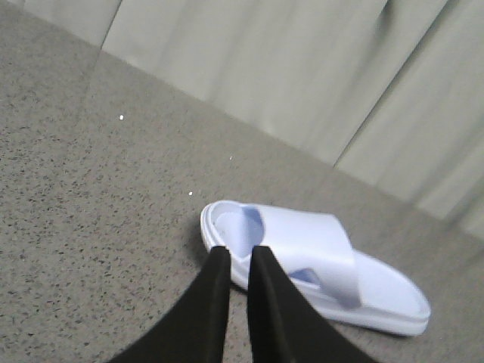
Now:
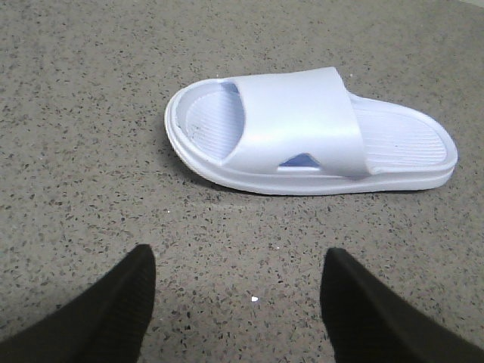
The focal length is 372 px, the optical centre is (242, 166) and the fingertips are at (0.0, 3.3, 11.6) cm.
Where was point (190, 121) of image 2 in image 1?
[218, 225]
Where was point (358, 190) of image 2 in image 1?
[348, 320]
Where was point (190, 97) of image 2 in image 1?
[220, 209]
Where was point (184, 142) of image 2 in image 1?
[215, 236]
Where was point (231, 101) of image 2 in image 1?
[247, 222]
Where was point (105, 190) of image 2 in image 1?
[139, 262]
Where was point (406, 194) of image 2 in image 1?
[388, 337]
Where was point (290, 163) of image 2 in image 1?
[297, 276]
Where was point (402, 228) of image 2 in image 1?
out of view
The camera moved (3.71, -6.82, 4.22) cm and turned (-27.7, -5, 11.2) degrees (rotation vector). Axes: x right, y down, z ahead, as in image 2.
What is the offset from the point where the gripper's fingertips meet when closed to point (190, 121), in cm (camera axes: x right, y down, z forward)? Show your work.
Same point in image 1: (218, 225)
Lens distortion: small
Corrected for the turn = (218, 225) rotated by (27.7, 5, -11.2) degrees = (245, 42)
Parallax in y = 42 - 121 = -79 px
Pixels from centre = 42 - 166 = -124 px
Depth = (focal length * move down - pixels from centre * move ahead) / parallax = (372 * (-6.82) - (-124) * 4.22) / (-79) = (-2537.04 - (-523.28)) / (-79) = -2013.76 / (-79) = 25.5 cm
Right of the camera = (x - centre x) * depth / focal length = (190 - 242) * 25.5 / 372 = -3.6 cm
Down from the camera = (y - centre y) * depth / focal length = (121 - 166) * 25.5 / 372 = -3.1 cm
From the fingertips = (right, down, depth) - fingertips = (-3.6, -3.1, 25.5) - (0.0, 3.3, 11.6) = (-3.6, -6.4, 13.9) cm
Would closing now pinch that exact spot? no
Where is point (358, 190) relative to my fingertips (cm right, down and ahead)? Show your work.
Same point in image 1: (348, 320)
Lens distortion: small
Corrected for the turn = (348, 320) rotated by (27.7, 5, -11.2) degrees = (387, 109)
Parallax in y = 109 - 190 = -81 px
Pixels from centre = 109 - 166 = -57 px
Depth = (focal length * move down - pixels from centre * move ahead) / parallax = (372 * (-6.82) - (-57) * 4.22) / (-81) = (-2537.04 - (-240.54)) / (-81) = -2296.5 / (-81) = 28.4 cm
Right of the camera = (x - centre x) * depth / focal length = (358 - 242) * 28.4 / 372 = 8.9 cm
Down from the camera = (y - centre y) * depth / focal length = (190 - 166) * 28.4 / 372 = 1.8 cm
From the fingertips = (right, down, depth) - fingertips = (8.9, 1.8, 28.4) - (0.0, 3.3, 11.6) = (8.9, -1.5, 16.8) cm
Would closing now pinch that exact spot? no
